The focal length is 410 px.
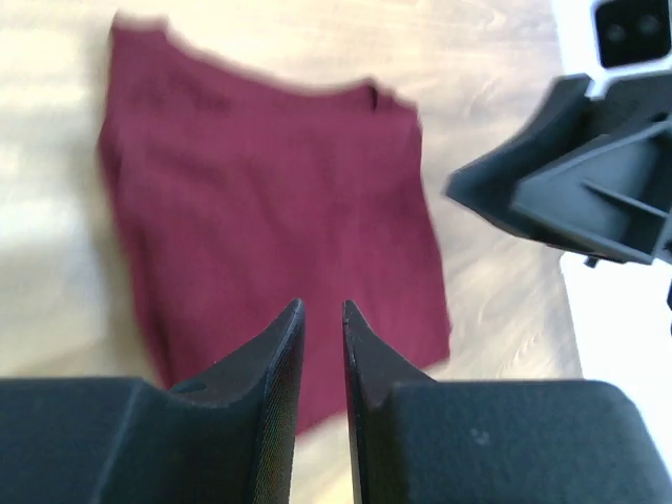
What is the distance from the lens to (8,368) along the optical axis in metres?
0.168

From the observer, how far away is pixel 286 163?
261mm

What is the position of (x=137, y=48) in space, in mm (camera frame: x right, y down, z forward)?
(-100, -103, 201)

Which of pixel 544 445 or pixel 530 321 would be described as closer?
pixel 544 445

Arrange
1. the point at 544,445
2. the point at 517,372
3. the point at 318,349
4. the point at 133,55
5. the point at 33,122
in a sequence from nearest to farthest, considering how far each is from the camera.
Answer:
the point at 544,445
the point at 33,122
the point at 133,55
the point at 318,349
the point at 517,372

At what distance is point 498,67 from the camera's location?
1.548 feet

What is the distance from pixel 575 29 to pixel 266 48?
590 mm

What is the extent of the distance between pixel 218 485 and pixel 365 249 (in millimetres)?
249

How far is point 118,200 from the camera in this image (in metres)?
0.191

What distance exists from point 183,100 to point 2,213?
9.8cm

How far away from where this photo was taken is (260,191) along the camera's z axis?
0.247m

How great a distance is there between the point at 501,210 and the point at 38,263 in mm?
226

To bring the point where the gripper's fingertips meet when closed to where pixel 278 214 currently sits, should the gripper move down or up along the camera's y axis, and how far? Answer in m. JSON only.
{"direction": "up", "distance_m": 0.045}

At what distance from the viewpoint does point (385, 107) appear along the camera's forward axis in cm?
32.5

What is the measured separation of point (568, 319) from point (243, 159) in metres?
0.498

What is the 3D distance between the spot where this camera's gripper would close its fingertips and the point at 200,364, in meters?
0.092

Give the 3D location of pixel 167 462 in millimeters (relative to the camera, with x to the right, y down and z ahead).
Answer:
(-17, 20, 41)

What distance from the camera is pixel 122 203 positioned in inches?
7.52

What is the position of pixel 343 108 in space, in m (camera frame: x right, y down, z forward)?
(0.004, -0.109, 0.301)

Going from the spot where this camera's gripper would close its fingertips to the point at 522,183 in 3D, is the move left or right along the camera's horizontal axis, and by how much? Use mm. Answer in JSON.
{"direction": "right", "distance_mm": 83}

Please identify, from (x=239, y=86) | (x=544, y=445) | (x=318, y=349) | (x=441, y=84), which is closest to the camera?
(x=544, y=445)

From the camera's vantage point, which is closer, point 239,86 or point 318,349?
point 239,86

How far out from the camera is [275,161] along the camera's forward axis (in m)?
0.256

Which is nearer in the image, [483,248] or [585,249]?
[585,249]

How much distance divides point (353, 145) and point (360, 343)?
0.226 meters

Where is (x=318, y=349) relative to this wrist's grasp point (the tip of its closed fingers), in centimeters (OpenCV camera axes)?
(-0.6, 4.0, 11.3)

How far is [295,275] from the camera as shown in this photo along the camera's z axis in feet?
0.835
